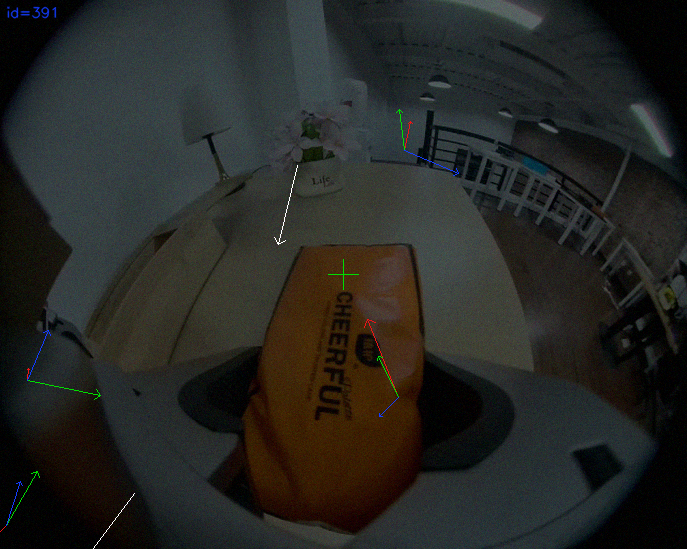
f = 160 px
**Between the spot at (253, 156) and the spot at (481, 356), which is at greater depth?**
The spot at (253, 156), by depth.

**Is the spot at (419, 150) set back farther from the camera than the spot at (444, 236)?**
Yep

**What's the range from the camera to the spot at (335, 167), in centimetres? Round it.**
32 cm.

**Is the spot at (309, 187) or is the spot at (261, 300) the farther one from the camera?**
Looks like the spot at (309, 187).

